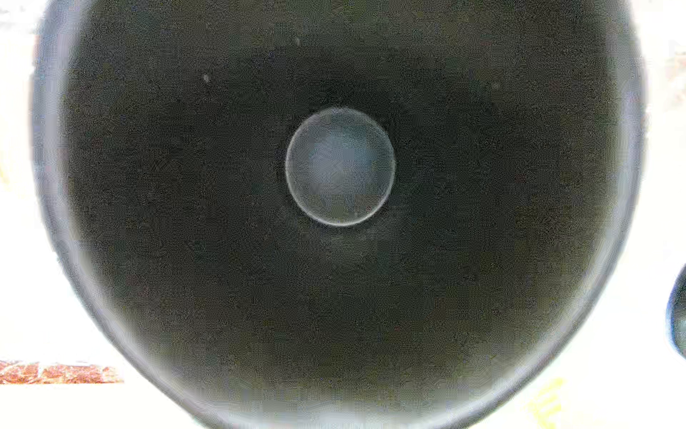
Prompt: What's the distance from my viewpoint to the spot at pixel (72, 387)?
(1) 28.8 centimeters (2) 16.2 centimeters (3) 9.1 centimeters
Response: 2

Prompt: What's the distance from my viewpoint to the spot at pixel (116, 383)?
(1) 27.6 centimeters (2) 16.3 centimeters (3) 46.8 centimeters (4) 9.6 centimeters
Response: 2

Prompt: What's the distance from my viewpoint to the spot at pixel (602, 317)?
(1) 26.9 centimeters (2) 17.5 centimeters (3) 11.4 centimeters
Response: 2

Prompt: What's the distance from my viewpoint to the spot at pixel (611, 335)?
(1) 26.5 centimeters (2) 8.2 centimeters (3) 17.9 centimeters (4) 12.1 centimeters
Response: 3

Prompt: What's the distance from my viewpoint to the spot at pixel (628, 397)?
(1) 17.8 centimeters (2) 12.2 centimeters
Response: 1

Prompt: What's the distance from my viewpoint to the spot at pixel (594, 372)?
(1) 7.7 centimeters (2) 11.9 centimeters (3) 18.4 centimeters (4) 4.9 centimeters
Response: 3

